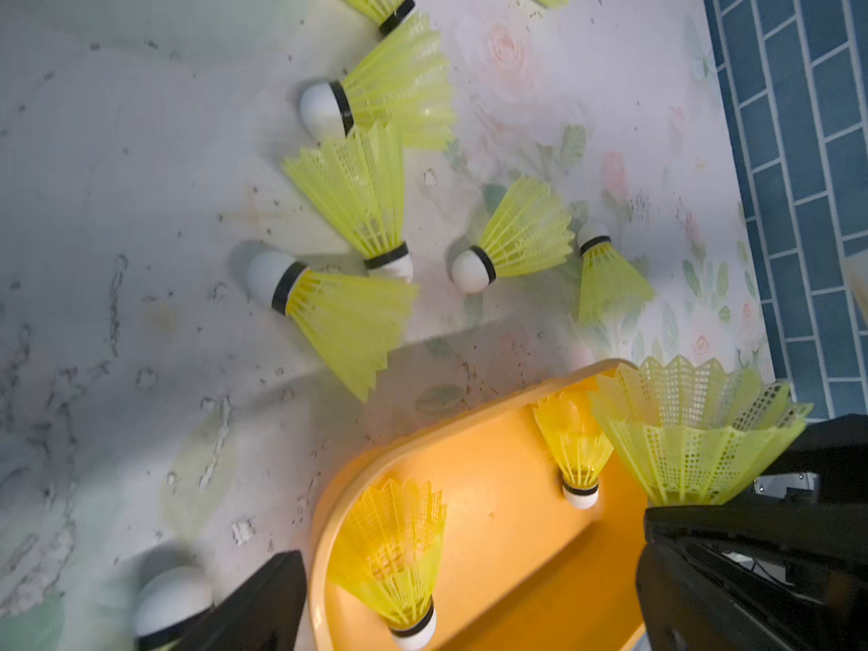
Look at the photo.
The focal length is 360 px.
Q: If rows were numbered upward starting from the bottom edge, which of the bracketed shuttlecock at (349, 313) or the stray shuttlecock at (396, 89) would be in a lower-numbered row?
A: the bracketed shuttlecock
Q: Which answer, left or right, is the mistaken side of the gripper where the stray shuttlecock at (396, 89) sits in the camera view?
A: right
